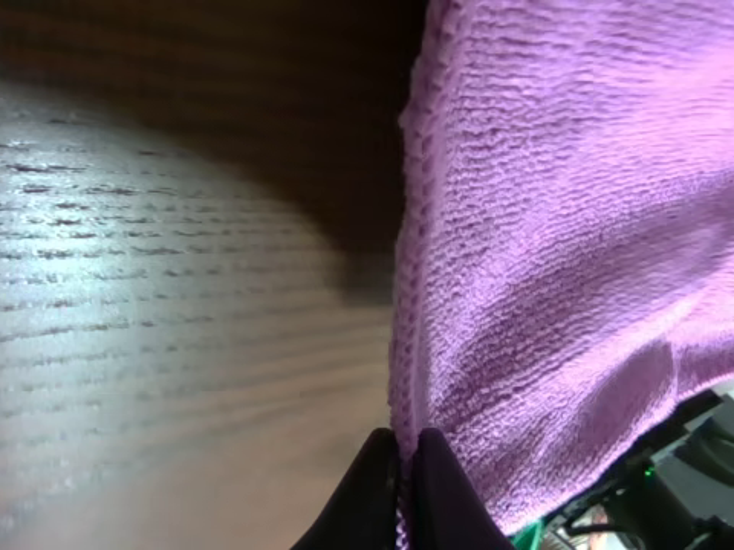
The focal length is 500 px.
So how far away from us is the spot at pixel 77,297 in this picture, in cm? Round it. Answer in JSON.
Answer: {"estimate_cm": 9}
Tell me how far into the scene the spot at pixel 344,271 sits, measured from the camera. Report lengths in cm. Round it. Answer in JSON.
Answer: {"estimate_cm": 12}
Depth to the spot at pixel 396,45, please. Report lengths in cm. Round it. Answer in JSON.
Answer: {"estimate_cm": 8}
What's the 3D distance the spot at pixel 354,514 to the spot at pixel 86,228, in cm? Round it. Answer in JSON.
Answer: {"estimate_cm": 6}
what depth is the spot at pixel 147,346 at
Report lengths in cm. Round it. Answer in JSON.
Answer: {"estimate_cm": 11}
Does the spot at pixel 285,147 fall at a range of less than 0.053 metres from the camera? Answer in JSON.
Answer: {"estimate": false}
